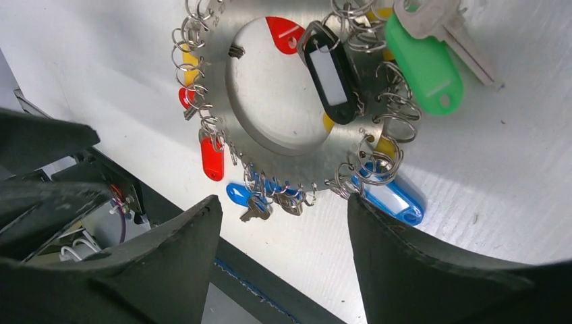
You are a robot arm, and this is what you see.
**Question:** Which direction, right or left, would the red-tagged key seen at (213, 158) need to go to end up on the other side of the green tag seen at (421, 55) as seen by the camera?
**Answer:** Right

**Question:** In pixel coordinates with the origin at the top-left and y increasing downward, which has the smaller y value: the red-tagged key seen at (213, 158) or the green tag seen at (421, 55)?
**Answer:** The green tag

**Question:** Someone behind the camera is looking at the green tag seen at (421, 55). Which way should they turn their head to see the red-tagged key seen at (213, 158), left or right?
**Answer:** Left

